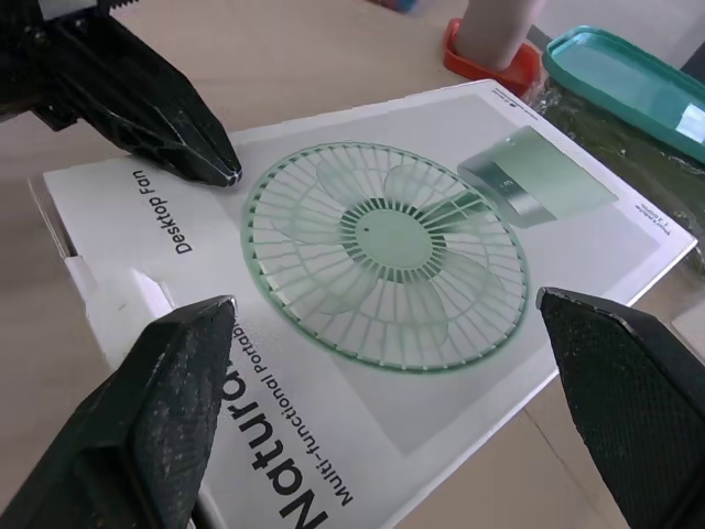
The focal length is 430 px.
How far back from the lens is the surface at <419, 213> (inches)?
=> I'd say 6 in.
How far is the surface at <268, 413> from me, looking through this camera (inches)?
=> Close to 4 in.
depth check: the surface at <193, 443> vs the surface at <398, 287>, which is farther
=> The surface at <398, 287>, I'd say.
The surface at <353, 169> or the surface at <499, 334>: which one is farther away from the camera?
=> It would be the surface at <353, 169>.
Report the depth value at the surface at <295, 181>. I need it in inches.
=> Looks like 6 in.
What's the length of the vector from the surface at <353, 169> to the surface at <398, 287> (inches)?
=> About 2 in, straight-line.
